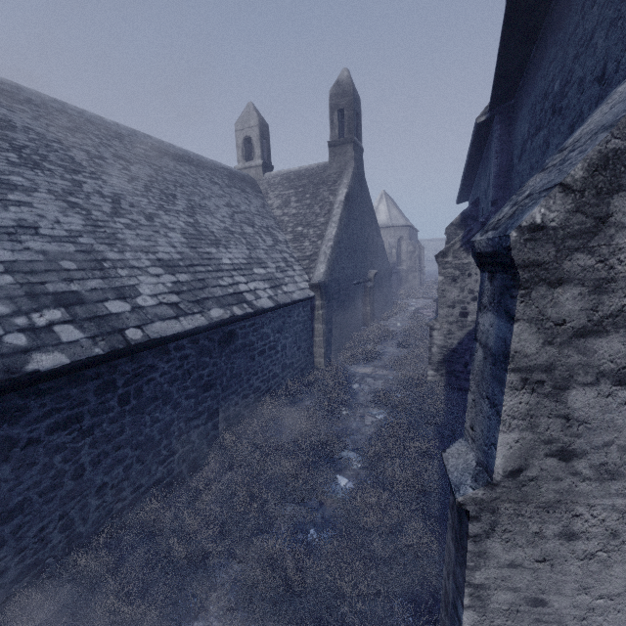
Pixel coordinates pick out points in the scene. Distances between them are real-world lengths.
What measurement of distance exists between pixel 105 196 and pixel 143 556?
699 centimetres

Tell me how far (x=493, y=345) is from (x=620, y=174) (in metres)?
1.26

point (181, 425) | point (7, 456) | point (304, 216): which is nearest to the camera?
point (7, 456)

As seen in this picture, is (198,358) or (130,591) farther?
(198,358)

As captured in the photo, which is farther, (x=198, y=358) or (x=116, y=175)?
(x=116, y=175)

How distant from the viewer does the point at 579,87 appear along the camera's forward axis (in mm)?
3332

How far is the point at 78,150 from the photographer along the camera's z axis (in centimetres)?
805

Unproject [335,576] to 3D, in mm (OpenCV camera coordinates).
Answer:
(262, 3134, 3721)

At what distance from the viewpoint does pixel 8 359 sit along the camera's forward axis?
3451 mm

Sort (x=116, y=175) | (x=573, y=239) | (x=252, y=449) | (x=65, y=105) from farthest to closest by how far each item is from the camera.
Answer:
(x=65, y=105) → (x=116, y=175) → (x=252, y=449) → (x=573, y=239)

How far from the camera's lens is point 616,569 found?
2264 millimetres

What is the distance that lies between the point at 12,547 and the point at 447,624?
466 centimetres

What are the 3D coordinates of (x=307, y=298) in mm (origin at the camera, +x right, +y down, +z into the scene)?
(-175, -462, 10203)

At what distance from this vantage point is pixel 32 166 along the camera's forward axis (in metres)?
6.32

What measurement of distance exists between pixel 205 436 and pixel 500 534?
17.7 ft

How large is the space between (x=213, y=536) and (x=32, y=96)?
39.4 ft

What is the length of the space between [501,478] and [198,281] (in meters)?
6.34

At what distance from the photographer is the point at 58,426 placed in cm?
391

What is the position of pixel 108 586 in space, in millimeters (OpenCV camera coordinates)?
(-2413, 3219, 3686)

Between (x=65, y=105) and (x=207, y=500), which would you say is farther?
(x=65, y=105)

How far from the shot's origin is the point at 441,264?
8352 millimetres

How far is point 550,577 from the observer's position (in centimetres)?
233

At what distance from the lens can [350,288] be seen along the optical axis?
14.4 meters
